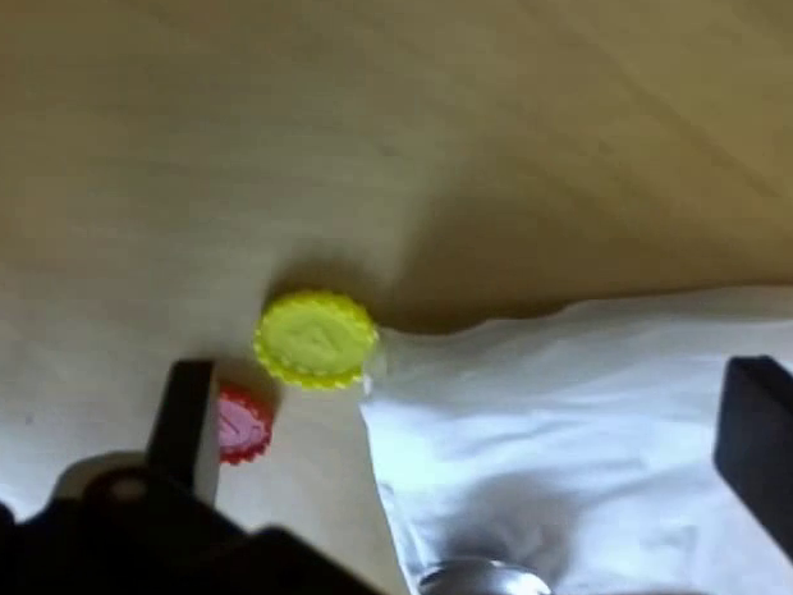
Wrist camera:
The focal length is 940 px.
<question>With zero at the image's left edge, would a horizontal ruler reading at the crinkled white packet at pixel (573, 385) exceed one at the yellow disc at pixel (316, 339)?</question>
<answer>yes</answer>
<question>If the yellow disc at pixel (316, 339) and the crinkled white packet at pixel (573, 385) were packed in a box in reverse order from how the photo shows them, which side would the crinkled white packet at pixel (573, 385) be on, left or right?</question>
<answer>left</answer>
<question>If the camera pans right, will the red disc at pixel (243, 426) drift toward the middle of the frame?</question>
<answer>no</answer>
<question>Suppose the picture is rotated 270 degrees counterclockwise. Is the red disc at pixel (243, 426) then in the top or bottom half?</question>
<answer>top</answer>
